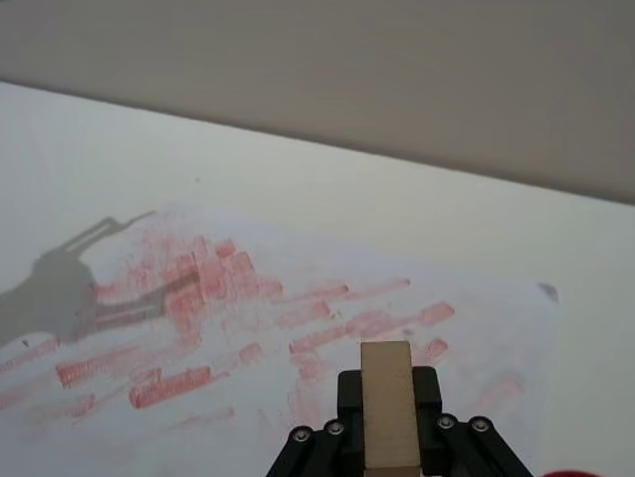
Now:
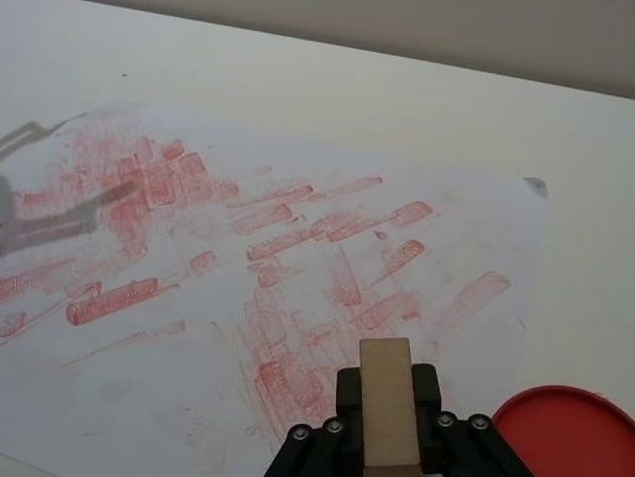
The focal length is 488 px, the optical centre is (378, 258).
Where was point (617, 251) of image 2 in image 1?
[622, 354]
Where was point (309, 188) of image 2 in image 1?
[345, 287]
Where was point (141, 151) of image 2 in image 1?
[197, 249]
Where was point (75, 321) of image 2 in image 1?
[137, 405]
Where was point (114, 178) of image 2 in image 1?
[173, 273]
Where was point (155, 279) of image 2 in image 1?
[208, 368]
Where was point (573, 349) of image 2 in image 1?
[584, 446]
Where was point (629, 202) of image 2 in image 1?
[632, 308]
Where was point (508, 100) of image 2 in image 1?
[522, 210]
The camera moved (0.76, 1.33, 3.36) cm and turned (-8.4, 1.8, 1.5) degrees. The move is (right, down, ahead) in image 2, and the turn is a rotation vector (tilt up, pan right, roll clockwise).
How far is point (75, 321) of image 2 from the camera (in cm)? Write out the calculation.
Same point in image 1: (137, 405)
Lens distortion: small
Without the rotation = (137, 405) rotated by (8.4, -1.8, -1.5) degrees = (129, 338)
Shift in x = 129 − 75 = 54 px
Pixels from centre = 129 − 378 = -249 px
Depth = (focal length × move right − pixels from centre × move ahead) ÷ shift = (488 × 0.76 − (-249) × 3.36) ÷ 54 = (370.88 − (-836.64)) ÷ 54 = 1207.52 ÷ 54 = 22.4 cm
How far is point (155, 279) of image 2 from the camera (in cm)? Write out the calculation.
Same point in image 1: (208, 368)
Lens distortion: small
Without the rotation = (208, 368) rotated by (8.4, -1.8, -1.5) degrees = (197, 300)
Shift in x = 197 − 155 = 42 px
Pixels from centre = 197 − 378 = -181 px
Depth = (focal length × move right − pixels from centre × move ahead) ÷ shift = (488 × 0.76 − (-181) × 3.36) ÷ 42 = (370.88 − (-608.16)) ÷ 42 = 979.04 ÷ 42 = 23.3 cm
